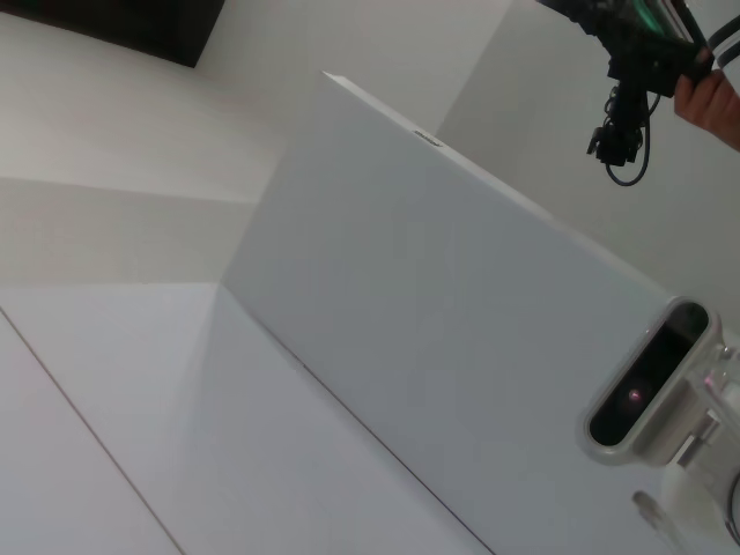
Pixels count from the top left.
| line length the surface at 486,119 to the surface at 26,23 | 119 cm. |
| larger camera distance the surface at 686,261 or the surface at 132,258 | The surface at 686,261. |
| the surface at 461,128 depth from viewpoint | 165 cm. |
